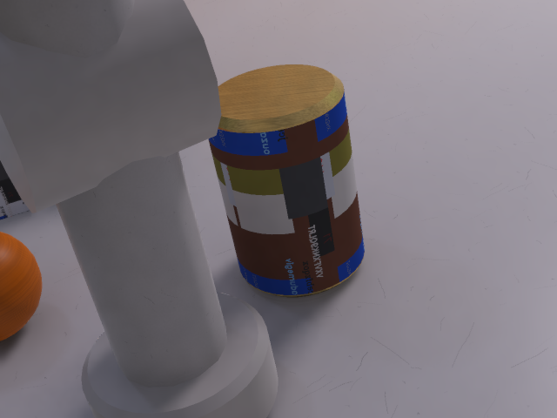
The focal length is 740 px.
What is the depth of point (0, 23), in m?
0.238
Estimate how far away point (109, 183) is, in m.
0.265
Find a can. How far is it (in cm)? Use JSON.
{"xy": [289, 178], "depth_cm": 36.5}
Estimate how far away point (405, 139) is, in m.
0.541
